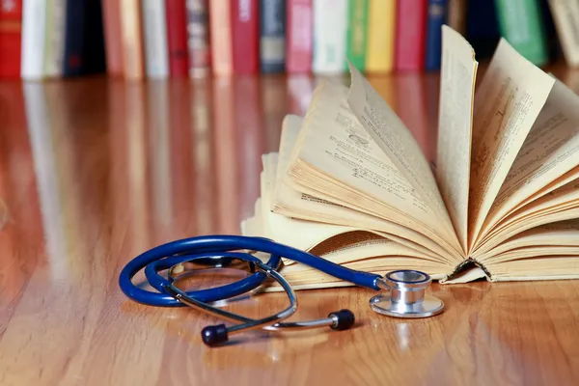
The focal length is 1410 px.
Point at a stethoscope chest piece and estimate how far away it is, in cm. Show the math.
Pixel: (406, 296)
Endpoints: (370, 299), (443, 302)
Span in the image = √((443 - 370)² + (302 - 299)²) = 73 px
True span ≈ 4.4 cm
Distance = focal length × true span / span in the image = 1410 × 4.4 / 73 = 85.0 cm
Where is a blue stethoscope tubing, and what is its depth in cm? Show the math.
Pixel: (221, 251)
Endpoints: (121, 272), (379, 276)
Span in the image = √((379 - 121)² + (276 - 272)²) = 258 px
True span ≈ 16.1 cm
Distance = focal length × true span / span in the image = 1410 × 16.1 / 258 = 88.0 cm
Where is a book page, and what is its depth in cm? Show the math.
Pixel: (455, 127)
Endpoints: (452, 29), (465, 251)
Span in the image = √((465 - 452)² + (251 - 29)²) = 222 px
True span ≈ 14.9 cm
Distance = focal length × true span / span in the image = 1410 × 14.9 / 222 = 94.6 cm
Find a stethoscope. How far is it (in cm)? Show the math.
Pixel: (243, 256)
Endpoints: (122, 270), (443, 305)
Span in the image = √((443 - 122)² + (305 - 270)²) = 323 px
True span ≈ 19.8 cm
Distance = focal length × true span / span in the image = 1410 × 19.8 / 323 = 86.4 cm
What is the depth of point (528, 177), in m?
0.890
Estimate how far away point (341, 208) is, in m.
0.881
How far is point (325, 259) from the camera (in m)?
0.884
